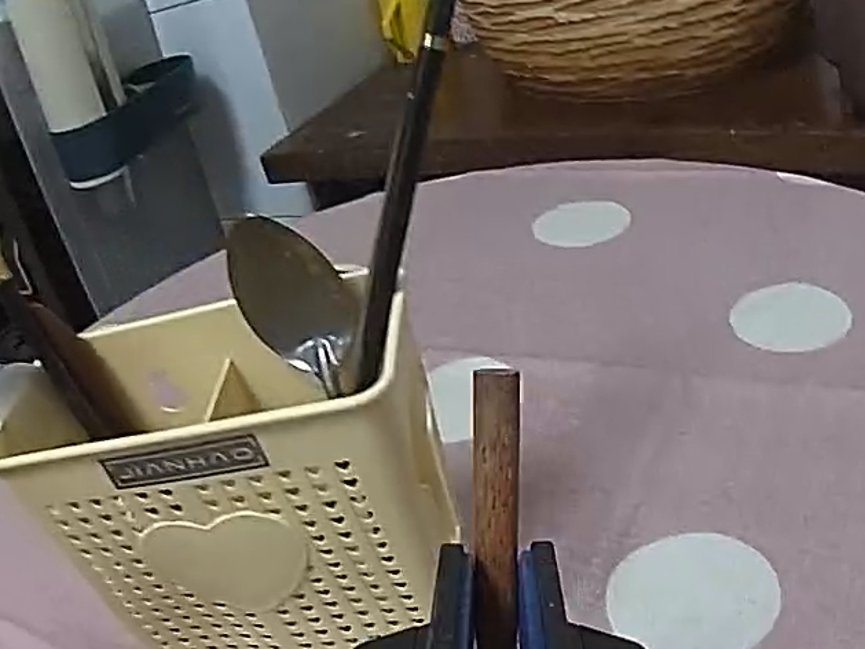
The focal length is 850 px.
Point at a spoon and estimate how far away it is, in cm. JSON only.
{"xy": [296, 303], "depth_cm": 26.7}
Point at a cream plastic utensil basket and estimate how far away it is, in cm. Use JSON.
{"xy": [272, 525], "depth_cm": 24.7}
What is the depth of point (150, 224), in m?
0.973
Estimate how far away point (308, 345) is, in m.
0.275
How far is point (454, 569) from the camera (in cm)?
11.4
